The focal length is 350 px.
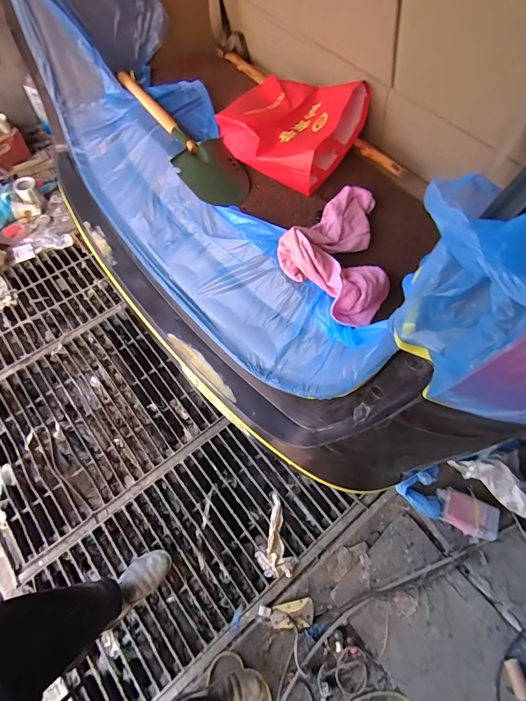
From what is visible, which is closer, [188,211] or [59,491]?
[188,211]

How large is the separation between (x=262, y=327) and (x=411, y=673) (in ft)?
3.874

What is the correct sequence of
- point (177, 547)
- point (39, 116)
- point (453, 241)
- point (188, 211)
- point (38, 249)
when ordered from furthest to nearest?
1. point (39, 116)
2. point (38, 249)
3. point (177, 547)
4. point (188, 211)
5. point (453, 241)

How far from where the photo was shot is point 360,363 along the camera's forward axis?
1.985 ft

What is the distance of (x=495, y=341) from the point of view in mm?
293

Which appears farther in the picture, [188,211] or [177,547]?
[177,547]

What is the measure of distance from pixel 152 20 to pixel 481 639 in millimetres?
2227

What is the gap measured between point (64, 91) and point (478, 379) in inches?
56.06

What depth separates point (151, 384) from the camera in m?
1.510

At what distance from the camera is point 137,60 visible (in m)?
1.198

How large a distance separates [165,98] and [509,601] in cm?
199.9

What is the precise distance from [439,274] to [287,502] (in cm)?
116.4

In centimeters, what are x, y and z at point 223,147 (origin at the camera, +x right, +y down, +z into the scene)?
(-10.8, -55.8, 97.4)

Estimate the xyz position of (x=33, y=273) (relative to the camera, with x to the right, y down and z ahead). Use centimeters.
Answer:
(-116.1, -38.8, 179.0)

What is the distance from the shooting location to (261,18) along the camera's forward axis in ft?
3.762

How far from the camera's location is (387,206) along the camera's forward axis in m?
0.957

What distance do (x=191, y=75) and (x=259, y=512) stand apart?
5.217 ft

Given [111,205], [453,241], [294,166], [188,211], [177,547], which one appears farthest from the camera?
[177,547]

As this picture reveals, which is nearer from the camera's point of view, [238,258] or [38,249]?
[238,258]

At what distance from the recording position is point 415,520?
4.281ft

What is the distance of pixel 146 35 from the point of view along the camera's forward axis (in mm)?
1149

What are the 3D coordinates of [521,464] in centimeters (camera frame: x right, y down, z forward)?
(94.1, 41.6, 128.8)

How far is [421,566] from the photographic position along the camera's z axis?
4.053ft
